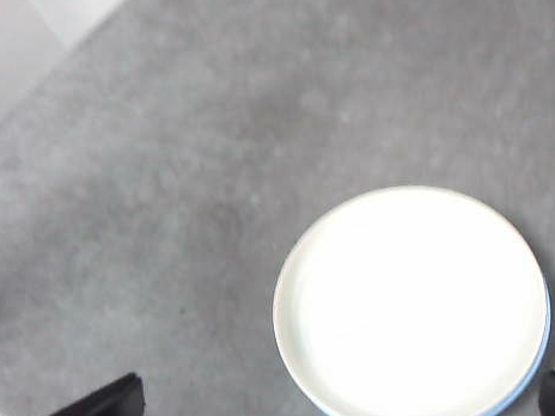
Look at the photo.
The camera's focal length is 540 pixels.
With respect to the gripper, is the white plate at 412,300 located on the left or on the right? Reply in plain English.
The lateral correction needed for the white plate at 412,300 is to the right.
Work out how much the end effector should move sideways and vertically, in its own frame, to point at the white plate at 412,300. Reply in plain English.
Aligning the claw with the white plate at 412,300 in the gripper's own frame takes 6 centimetres to the right and 11 centimetres down.
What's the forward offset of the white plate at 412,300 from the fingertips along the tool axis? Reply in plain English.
The remaining forward travel before the fingers are even with the white plate at 412,300 is 29 centimetres.
